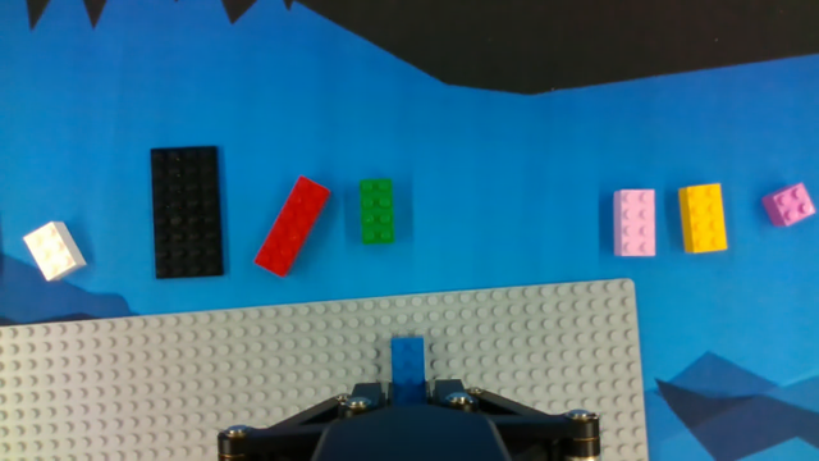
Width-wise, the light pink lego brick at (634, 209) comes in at 0.02 m.
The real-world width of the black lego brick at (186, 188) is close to 0.03 m.
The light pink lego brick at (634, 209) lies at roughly 0.28 m from the camera.
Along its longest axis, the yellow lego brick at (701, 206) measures 0.03 m.
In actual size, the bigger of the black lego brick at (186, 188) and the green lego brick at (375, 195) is the black lego brick.
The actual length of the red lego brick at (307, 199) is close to 0.05 m.
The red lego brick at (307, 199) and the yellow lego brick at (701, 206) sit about 0.19 m from each other.
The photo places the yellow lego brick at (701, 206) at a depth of 0.28 m.
